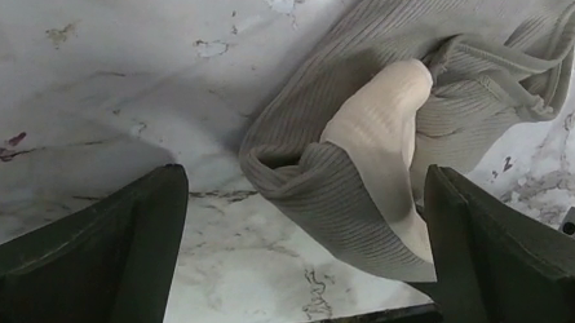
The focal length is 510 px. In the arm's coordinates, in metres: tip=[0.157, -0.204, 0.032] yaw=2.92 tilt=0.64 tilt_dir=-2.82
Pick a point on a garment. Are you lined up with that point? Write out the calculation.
Garment: pixel (498, 17)
Going straight down, the gripper lands at: (304, 177)
Offset right in the picture ≈ 0.085 m
Offset up in the picture ≈ 0.028 m
Picture right, in the arm's axes = (cos(yaw), sin(yaw)) = (cos(2.92), sin(2.92)) = (-0.976, 0.220)
Picture up, in the arm's axes = (-sin(yaw), cos(yaw)) = (-0.220, -0.976)
Move = offset right · picture right + offset up · picture up = 0.085 · (-0.976, 0.220) + 0.028 · (-0.220, -0.976) = (-0.089, -0.009) m
New position = tip + move = (0.157, -0.204) + (-0.089, -0.009) = (0.068, -0.213) m
Length of the move = √((-0.089)² + (-0.009)²) = 0.089 m
Lined up (within 0.02 m)? 0.089 ≥ 0.02, so no
